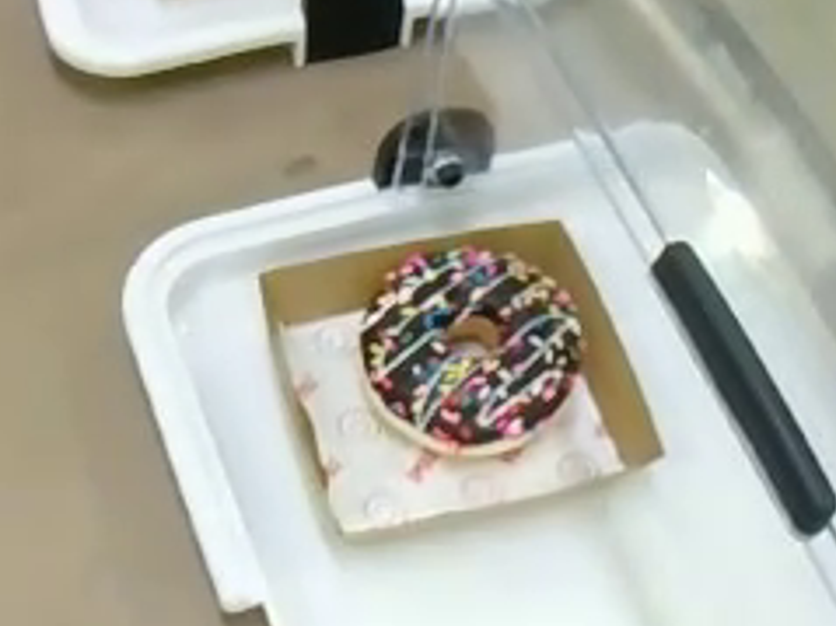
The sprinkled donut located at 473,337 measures 9.2 centimeters across.
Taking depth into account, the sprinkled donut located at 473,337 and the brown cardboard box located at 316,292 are 7.3 centimeters apart.
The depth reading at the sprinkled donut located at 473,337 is 52.9 centimeters.
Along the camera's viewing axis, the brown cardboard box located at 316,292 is 54.1 centimeters out.
